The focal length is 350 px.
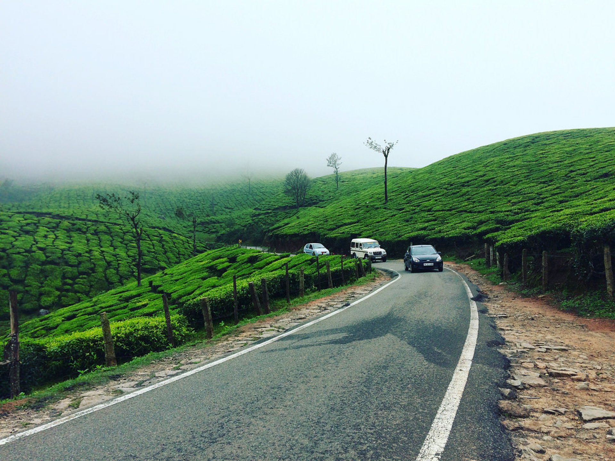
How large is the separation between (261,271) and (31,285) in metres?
58.3

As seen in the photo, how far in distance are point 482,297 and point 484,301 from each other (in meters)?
0.88

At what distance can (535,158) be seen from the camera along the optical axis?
65.0 metres

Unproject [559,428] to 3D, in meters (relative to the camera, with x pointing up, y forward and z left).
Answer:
(-2.06, 3.69, -2.62)

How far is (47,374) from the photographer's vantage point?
28.0 feet

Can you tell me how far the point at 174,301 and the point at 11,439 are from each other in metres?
29.1

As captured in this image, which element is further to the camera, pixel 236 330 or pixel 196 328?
pixel 196 328

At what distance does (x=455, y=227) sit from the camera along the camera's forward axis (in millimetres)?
40562

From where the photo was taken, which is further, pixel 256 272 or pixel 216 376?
pixel 256 272

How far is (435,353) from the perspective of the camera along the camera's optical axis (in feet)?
20.1

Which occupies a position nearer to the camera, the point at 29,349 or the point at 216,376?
the point at 216,376

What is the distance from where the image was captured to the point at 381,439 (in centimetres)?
335

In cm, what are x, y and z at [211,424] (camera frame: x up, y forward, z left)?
(-209, 381, 103)

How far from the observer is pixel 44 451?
11.4ft

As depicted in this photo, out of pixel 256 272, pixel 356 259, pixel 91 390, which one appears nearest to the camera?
pixel 91 390

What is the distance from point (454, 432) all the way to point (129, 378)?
201 inches

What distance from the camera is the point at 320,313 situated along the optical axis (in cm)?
1094

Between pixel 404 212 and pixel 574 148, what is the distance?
3494 centimetres

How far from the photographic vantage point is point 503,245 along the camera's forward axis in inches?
736

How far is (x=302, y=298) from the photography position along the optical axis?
14992mm

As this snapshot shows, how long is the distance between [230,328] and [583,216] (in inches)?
777

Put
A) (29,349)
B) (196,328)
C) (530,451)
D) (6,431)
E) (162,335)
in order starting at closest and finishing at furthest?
(530,451) < (6,431) < (29,349) < (162,335) < (196,328)

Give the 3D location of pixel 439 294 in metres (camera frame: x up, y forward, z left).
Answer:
(-2.42, 13.43, -5.02)
